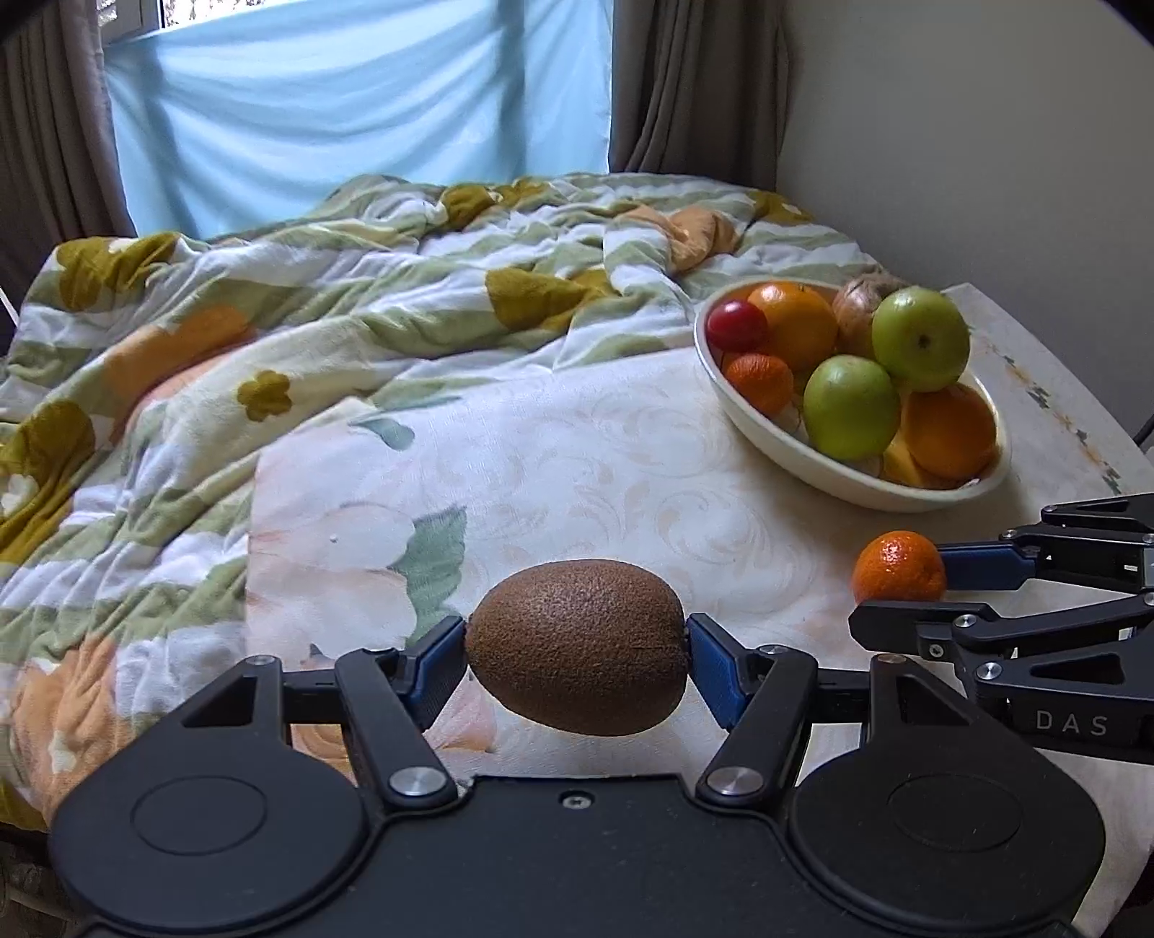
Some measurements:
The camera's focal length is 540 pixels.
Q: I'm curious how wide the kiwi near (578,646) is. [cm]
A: about 5.5 centimetres
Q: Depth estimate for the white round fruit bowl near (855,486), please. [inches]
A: about 8.2 inches
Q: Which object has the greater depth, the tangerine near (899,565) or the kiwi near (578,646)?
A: the tangerine
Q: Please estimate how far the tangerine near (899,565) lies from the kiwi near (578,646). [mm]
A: about 120 millimetres
